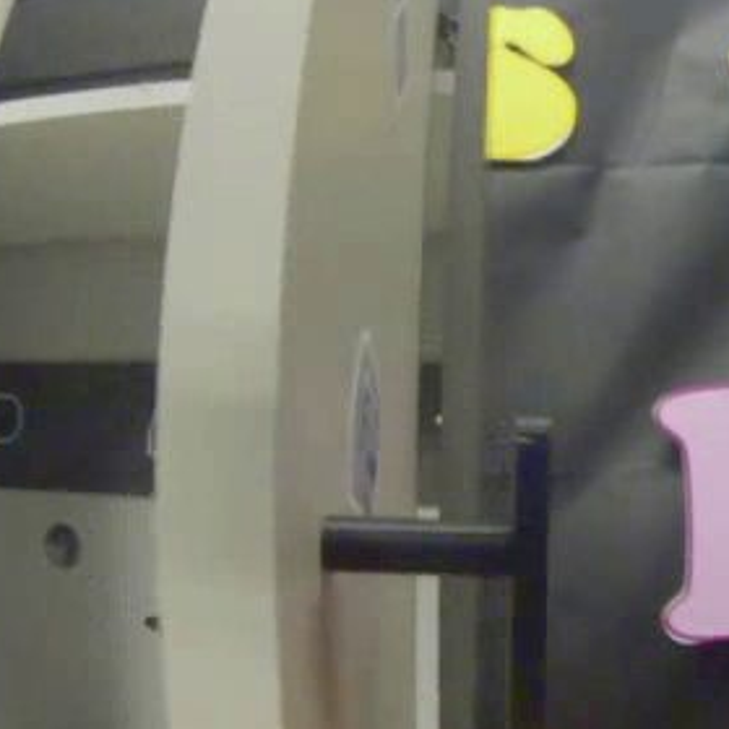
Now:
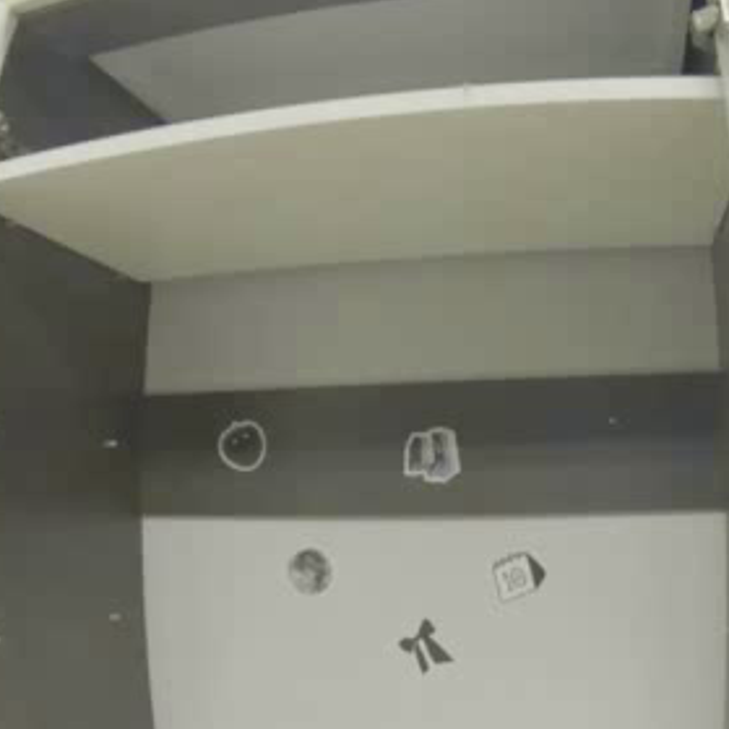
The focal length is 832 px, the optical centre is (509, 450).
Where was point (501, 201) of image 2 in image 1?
hidden
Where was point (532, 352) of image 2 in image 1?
hidden
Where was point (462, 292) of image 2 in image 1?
hidden
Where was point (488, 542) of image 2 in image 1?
hidden
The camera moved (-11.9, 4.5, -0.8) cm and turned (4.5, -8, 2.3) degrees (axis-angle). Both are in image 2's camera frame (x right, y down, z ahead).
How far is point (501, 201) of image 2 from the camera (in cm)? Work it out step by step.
Same point in image 1: hidden, so can't triangulate
Depth by eye ≈ 52.0 cm
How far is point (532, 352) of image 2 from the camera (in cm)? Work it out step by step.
Same point in image 1: hidden, so can't triangulate
Depth by eye ≈ 66.7 cm
